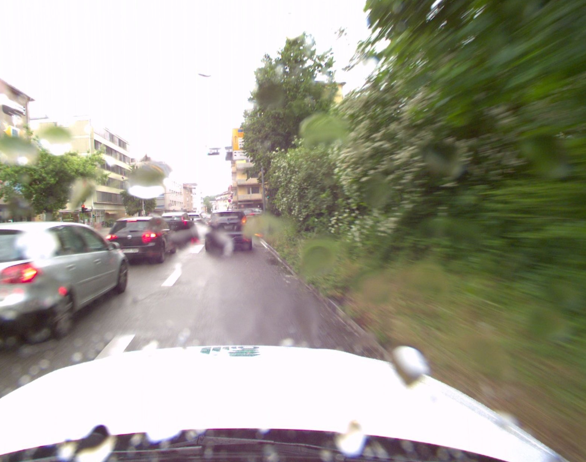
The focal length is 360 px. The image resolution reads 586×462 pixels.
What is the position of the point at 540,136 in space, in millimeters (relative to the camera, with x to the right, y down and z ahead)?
(1413, -558, 2417)

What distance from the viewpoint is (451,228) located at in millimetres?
4963

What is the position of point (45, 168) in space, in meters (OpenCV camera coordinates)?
(-18.99, -4.70, 24.43)

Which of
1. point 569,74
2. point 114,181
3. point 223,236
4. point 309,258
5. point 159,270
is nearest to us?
point 569,74

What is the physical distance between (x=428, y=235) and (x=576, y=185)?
2.53 metres

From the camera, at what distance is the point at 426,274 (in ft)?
15.5

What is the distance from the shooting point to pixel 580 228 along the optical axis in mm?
2631

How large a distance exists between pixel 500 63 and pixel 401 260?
3.22 m

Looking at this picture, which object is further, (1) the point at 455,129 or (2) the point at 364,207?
(2) the point at 364,207

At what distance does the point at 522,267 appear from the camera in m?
3.84

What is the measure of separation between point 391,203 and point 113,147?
7258 cm

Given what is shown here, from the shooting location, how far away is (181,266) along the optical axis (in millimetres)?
9697

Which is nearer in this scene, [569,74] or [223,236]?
[569,74]

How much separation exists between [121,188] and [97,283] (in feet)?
242

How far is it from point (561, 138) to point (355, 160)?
3062 mm

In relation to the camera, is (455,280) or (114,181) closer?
(455,280)

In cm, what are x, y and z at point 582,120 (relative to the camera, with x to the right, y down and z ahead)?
(144, -57, 214)

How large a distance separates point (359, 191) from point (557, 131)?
4.71m

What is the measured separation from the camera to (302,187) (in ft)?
35.9

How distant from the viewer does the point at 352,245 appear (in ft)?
22.9

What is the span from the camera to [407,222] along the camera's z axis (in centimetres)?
652

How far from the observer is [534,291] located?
10.8ft

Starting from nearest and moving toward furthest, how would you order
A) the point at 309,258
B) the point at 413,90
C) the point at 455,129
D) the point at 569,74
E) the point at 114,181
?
the point at 569,74 < the point at 413,90 < the point at 455,129 < the point at 309,258 < the point at 114,181
